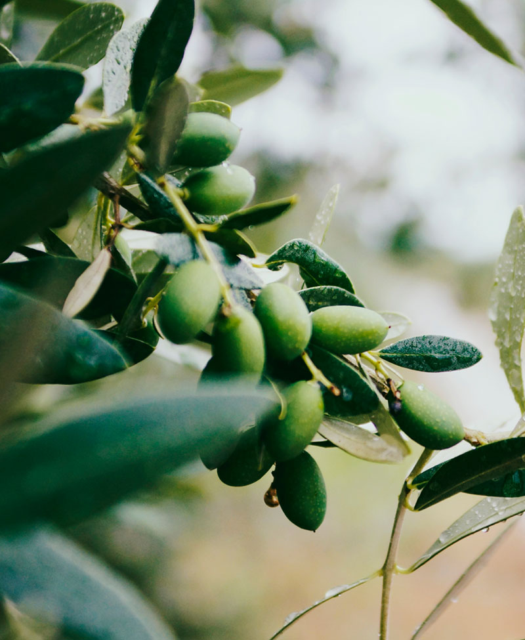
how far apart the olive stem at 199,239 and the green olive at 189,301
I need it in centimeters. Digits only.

1.9

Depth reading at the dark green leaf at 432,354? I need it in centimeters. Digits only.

24.0

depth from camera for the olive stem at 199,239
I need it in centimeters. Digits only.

20.2

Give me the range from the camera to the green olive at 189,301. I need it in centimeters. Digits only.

19.4

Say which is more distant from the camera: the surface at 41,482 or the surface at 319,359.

surface at 319,359

